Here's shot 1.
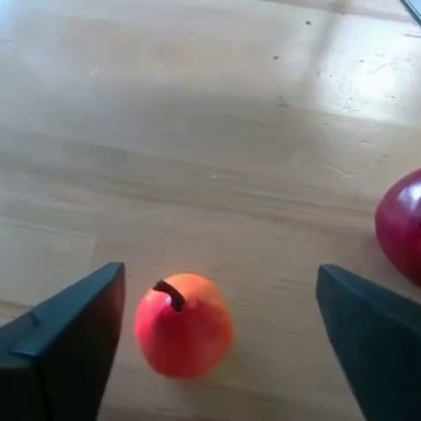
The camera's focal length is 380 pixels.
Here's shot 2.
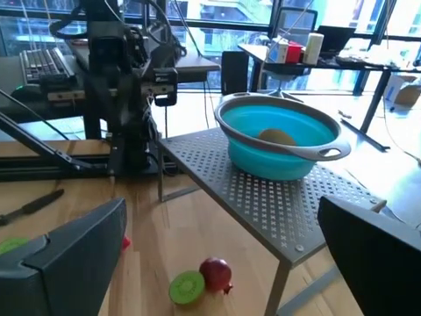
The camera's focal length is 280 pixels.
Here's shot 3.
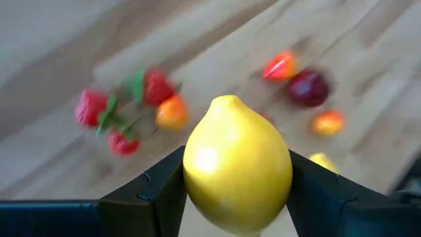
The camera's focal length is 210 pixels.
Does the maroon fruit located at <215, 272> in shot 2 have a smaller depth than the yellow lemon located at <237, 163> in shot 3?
No
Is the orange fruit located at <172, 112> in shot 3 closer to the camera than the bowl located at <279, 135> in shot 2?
Yes
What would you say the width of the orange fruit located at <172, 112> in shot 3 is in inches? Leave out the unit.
1.1
